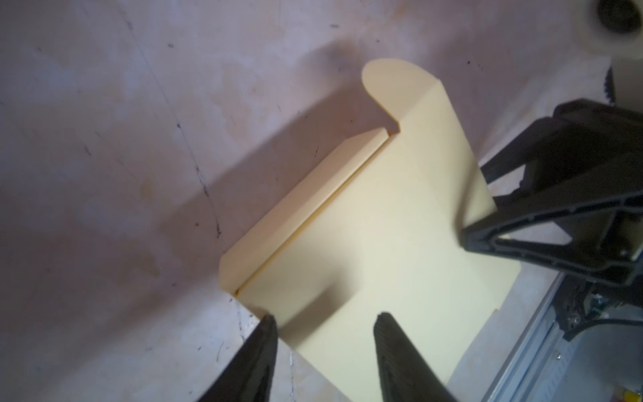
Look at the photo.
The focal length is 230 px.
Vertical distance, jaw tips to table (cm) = 5
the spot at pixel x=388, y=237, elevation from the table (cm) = 4
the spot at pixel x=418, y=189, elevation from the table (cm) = 5
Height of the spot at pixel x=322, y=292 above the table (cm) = 4
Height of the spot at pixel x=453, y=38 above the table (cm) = 0
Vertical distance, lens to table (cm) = 13
